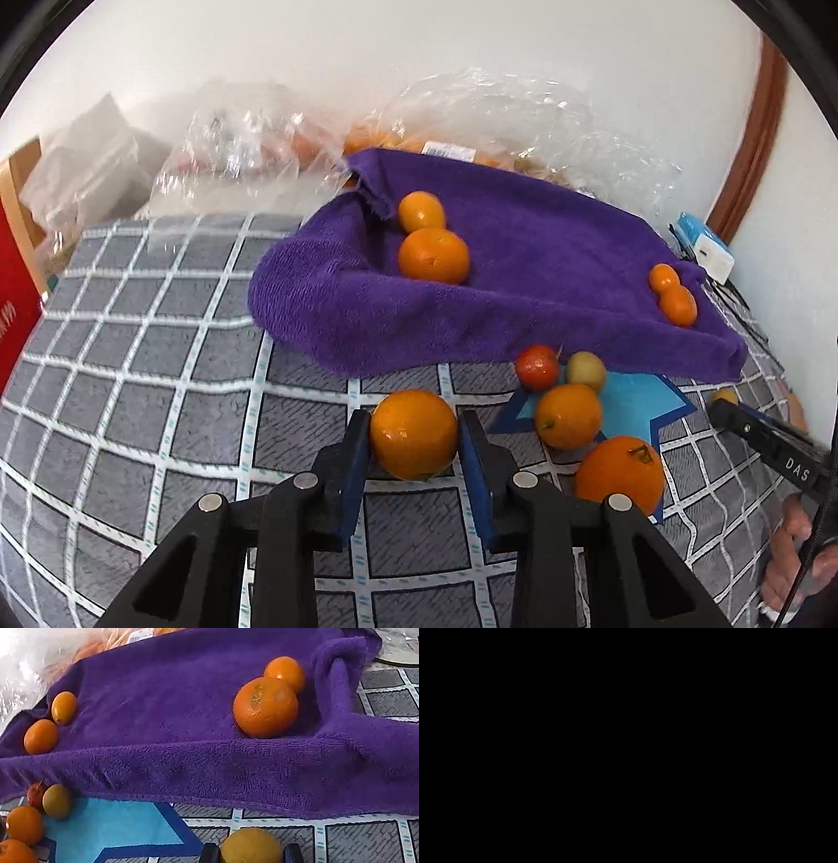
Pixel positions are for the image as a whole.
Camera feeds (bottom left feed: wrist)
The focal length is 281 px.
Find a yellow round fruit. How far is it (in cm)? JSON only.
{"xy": [252, 853], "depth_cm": 10.7}
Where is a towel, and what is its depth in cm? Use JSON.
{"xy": [178, 731], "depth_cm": 20.1}
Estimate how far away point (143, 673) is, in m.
0.293
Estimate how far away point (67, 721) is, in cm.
25.3
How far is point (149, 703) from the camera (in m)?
0.239
